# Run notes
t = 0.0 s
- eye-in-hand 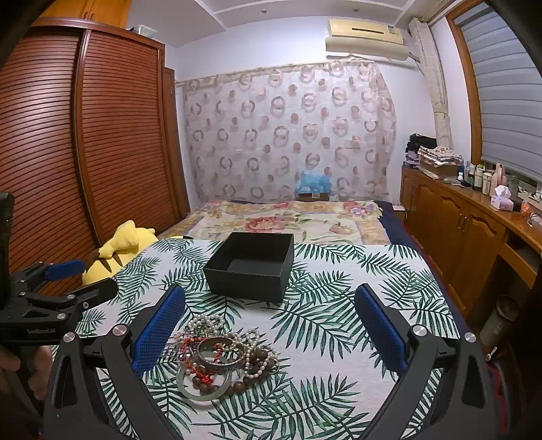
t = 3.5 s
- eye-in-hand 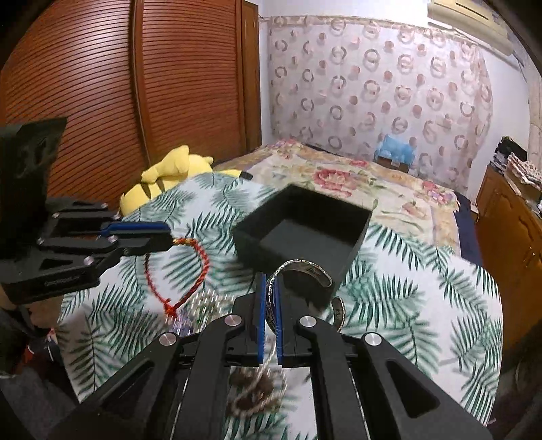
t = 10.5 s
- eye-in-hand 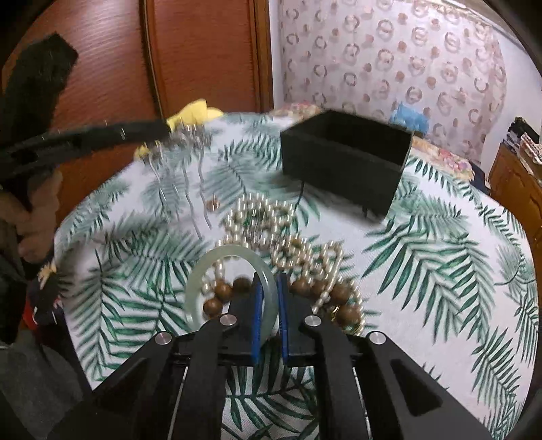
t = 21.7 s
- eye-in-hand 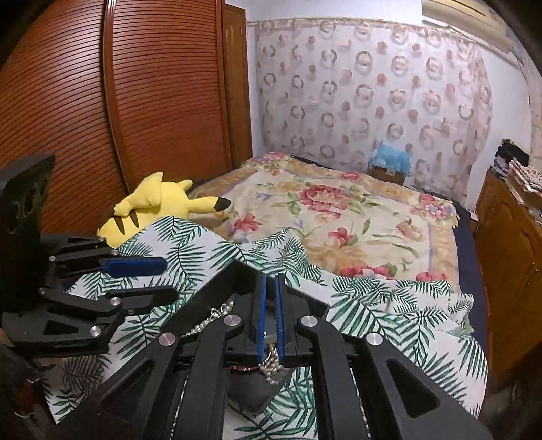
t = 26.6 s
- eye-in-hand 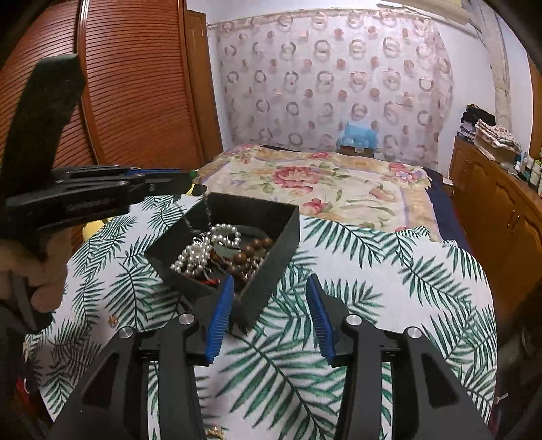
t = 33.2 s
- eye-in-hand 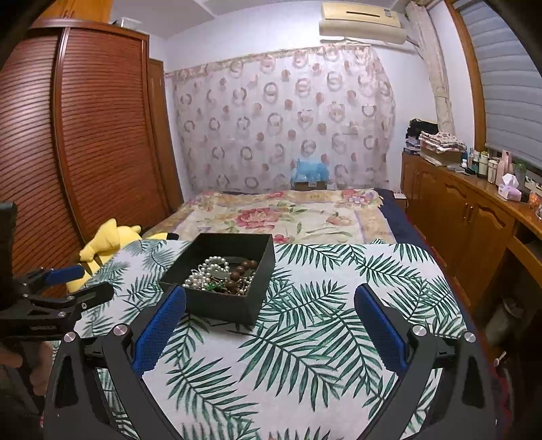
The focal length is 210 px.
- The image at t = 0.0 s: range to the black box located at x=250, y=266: 409 millimetres
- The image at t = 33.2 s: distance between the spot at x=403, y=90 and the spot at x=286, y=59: 1206 millimetres
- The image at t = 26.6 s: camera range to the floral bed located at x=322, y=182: 1003 millimetres
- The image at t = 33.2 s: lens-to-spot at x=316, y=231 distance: 987 millimetres
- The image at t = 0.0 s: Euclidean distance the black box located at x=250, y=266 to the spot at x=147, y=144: 1196 millimetres
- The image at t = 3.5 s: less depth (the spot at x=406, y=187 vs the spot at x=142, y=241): the spot at x=142, y=241
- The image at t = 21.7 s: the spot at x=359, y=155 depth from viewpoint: 1745 millimetres
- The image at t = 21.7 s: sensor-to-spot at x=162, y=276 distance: 303 millimetres
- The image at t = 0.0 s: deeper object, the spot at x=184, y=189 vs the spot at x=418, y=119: the spot at x=184, y=189
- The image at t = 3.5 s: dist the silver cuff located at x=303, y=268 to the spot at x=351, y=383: 108 millimetres
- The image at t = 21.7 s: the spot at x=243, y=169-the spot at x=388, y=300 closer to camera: the spot at x=388, y=300
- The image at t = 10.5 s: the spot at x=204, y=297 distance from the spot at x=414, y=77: 2151 millimetres
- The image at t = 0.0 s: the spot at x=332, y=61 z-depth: 1554 millimetres
